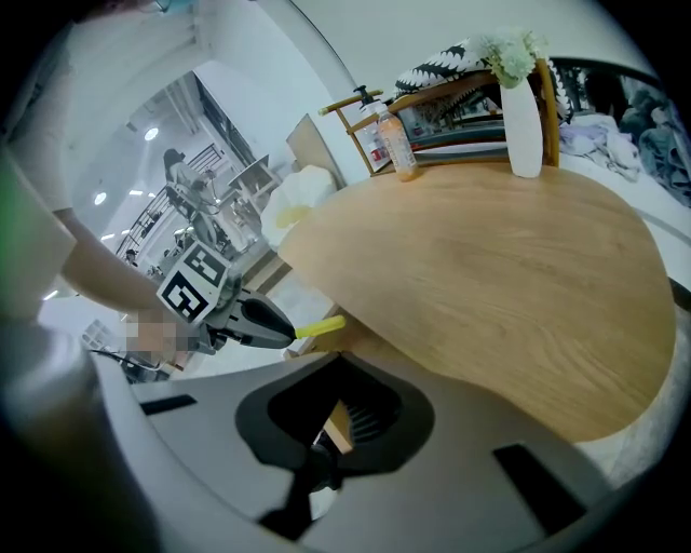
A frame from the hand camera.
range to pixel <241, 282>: 226mm.
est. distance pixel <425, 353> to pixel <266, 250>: 1843mm.
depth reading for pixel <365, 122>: 456mm.
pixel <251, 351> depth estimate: 1022mm.
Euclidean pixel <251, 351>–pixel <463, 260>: 1313mm.
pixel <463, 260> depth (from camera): 179mm.
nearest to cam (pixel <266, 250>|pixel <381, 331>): Pixel <381, 331>.
